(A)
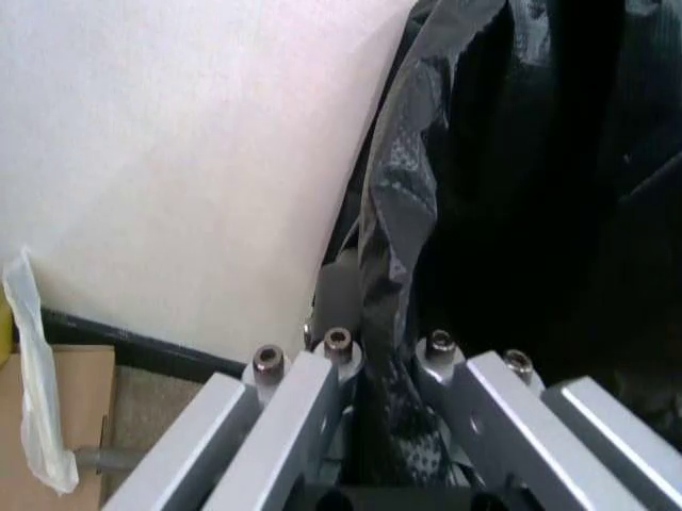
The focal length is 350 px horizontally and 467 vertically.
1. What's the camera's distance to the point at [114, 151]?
12.7 inches
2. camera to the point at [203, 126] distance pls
12.5 inches
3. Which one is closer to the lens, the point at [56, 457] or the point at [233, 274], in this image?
The point at [56, 457]
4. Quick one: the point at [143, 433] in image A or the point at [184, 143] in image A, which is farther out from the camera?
The point at [143, 433] in image A
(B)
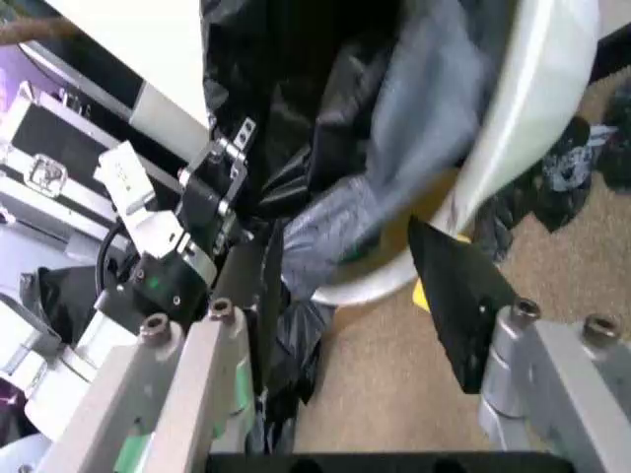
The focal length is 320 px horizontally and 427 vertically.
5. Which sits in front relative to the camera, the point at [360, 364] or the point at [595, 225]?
The point at [595, 225]
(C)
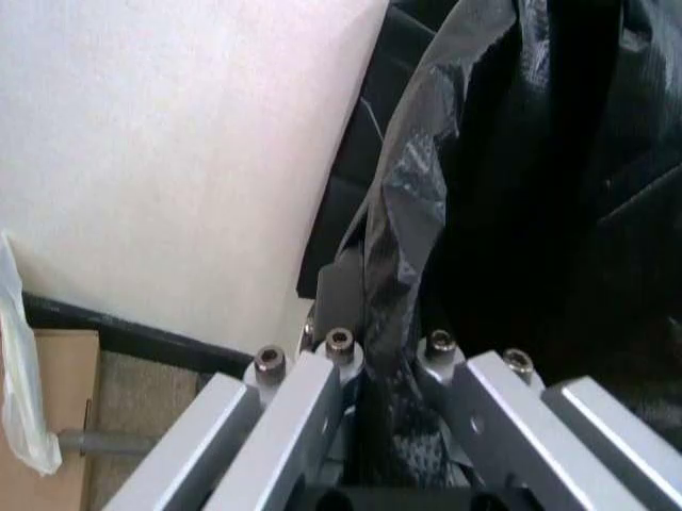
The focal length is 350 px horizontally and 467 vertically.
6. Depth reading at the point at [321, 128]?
13.2 inches
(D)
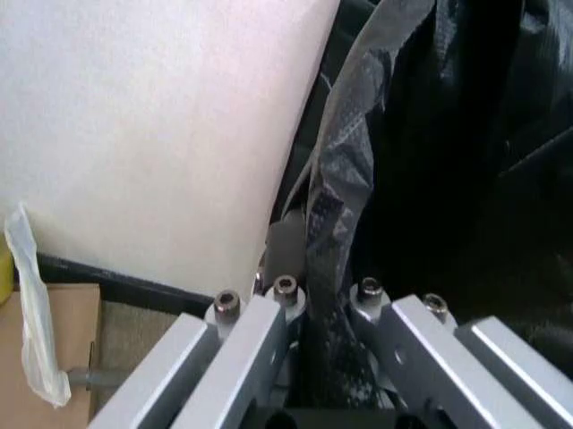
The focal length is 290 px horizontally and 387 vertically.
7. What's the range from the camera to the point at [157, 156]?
14.0 inches
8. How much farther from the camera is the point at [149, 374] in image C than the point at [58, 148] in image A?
6.1 inches
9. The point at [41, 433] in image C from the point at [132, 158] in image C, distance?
8.3 inches
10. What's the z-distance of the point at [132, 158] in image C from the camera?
13.1 inches
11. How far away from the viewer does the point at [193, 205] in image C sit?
14.5 inches
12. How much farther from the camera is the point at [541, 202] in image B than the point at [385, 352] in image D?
14.9 inches
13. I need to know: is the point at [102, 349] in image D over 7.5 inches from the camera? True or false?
True
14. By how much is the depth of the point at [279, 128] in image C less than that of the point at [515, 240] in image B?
5.7 inches
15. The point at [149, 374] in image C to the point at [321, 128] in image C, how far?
13.9 inches
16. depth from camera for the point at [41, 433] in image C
12.5 inches
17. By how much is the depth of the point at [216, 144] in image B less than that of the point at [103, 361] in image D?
7.4 inches
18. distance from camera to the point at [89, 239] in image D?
16.2 inches
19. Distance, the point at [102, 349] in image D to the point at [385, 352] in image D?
19.1 inches
